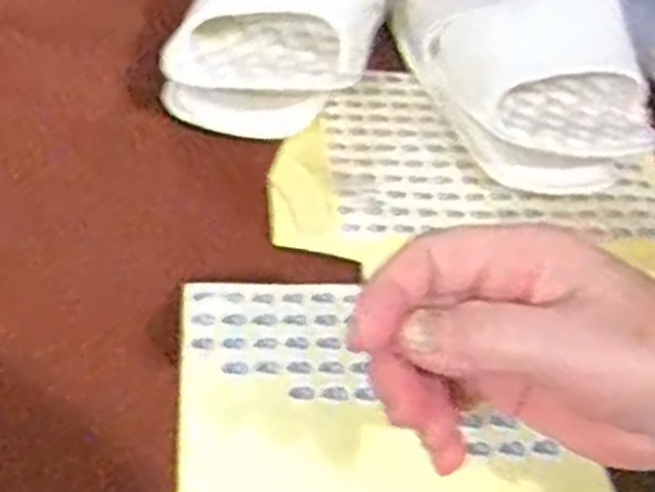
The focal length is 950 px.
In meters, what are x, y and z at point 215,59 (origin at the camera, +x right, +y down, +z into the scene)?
(-0.061, -0.102, 0.521)

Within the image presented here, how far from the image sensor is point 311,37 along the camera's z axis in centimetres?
53.6

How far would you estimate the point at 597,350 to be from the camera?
29.3cm

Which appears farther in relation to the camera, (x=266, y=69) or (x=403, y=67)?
(x=403, y=67)

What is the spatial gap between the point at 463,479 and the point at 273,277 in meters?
0.139

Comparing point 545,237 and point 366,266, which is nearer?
point 545,237

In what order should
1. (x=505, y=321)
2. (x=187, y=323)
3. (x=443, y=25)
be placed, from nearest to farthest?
(x=505, y=321) < (x=187, y=323) < (x=443, y=25)

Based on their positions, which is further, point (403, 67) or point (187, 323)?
point (403, 67)

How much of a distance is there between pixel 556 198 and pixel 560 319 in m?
0.218

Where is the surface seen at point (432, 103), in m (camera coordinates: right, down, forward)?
(0.061, -0.084, 0.570)

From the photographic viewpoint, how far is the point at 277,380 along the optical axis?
40.2 cm

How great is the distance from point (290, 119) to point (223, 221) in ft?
0.293

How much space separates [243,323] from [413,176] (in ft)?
0.478

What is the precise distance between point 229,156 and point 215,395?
0.532 feet

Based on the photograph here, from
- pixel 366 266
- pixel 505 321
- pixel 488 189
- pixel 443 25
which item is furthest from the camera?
pixel 443 25

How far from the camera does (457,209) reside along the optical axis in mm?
502

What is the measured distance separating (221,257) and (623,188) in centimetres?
22.2

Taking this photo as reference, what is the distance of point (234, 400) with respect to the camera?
396mm

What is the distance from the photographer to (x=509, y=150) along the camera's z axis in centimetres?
50.5

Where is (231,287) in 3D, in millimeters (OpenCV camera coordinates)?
(-45, 19, 440)

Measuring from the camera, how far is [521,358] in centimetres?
29.5

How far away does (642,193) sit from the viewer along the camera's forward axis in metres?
0.521

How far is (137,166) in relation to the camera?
1.655 feet
